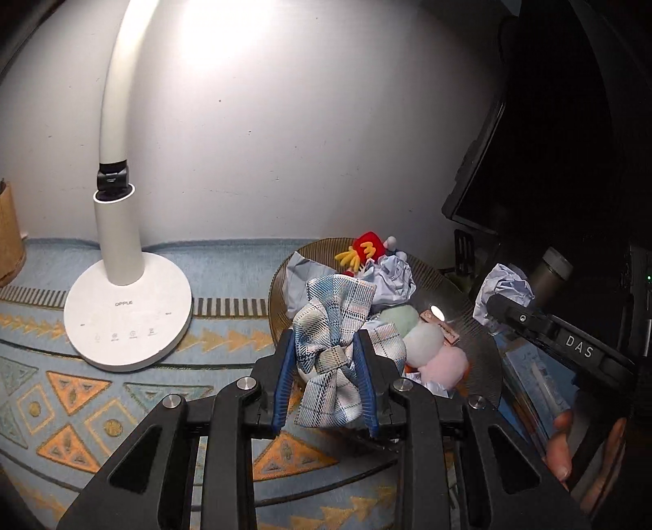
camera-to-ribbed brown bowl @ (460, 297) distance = 12.1in
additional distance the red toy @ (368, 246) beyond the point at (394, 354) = 6.9in
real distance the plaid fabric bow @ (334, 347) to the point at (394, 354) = 1.3in
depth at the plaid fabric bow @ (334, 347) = 4.6in
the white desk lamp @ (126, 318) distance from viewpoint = 7.3in
